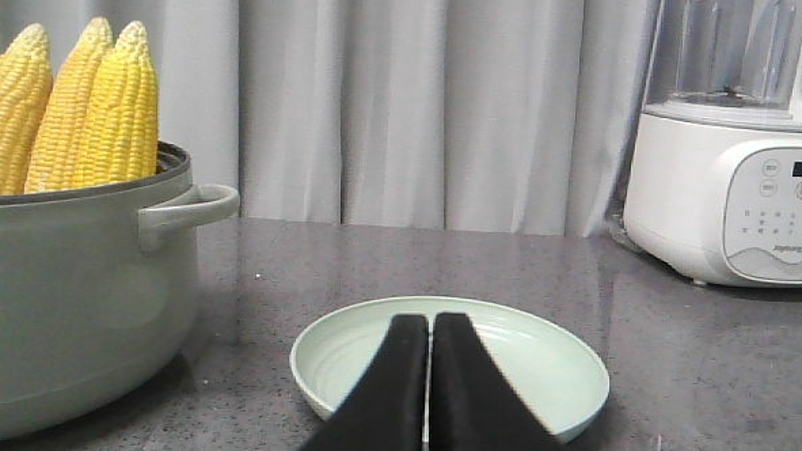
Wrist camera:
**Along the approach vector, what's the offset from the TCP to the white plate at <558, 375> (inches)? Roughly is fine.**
10 inches.

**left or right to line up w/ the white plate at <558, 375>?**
Right.

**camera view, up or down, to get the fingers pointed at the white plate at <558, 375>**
Down.

